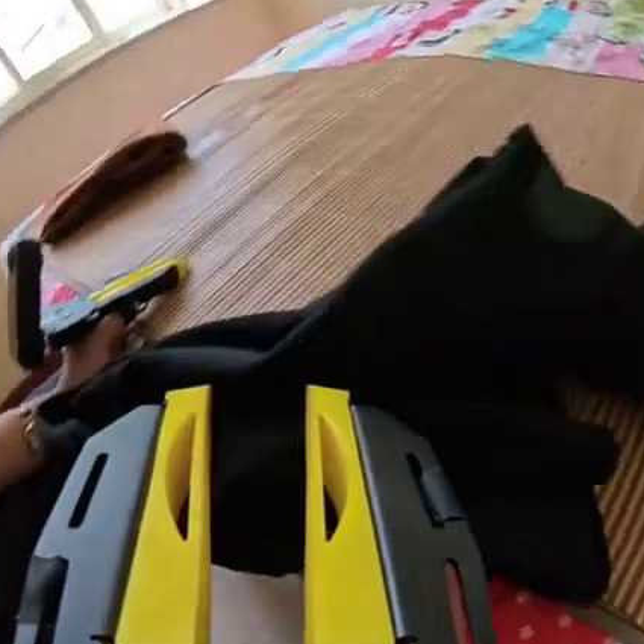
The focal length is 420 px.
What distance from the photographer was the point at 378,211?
0.479m

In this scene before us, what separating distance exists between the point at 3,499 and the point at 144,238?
0.439 m

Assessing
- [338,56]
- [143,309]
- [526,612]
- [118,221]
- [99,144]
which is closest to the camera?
[526,612]

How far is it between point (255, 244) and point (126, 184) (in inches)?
19.71

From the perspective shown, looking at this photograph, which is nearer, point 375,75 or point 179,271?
point 179,271

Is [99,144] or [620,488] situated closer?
[620,488]

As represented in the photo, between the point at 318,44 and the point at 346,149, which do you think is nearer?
the point at 346,149

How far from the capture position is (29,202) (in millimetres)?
1367

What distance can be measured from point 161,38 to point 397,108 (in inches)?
54.91

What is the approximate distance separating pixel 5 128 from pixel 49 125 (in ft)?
0.557

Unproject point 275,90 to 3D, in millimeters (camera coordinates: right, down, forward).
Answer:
(-99, -586, 1002)

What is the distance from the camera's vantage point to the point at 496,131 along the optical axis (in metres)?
0.541

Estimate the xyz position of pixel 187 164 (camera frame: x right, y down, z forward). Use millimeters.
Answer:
(-263, -330, 821)

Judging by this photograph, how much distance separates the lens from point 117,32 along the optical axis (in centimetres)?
147.6

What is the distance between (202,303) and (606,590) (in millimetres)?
437

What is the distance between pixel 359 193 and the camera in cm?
51.8

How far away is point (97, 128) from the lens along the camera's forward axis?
4.773 feet

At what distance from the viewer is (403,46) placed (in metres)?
0.964

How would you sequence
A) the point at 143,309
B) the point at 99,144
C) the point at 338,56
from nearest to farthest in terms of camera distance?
1. the point at 143,309
2. the point at 338,56
3. the point at 99,144

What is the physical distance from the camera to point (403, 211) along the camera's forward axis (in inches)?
18.24

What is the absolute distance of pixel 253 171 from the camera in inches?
26.41

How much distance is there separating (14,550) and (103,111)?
5.452 feet

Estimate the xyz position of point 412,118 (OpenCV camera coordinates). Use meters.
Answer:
(0.146, -0.316, 0.632)
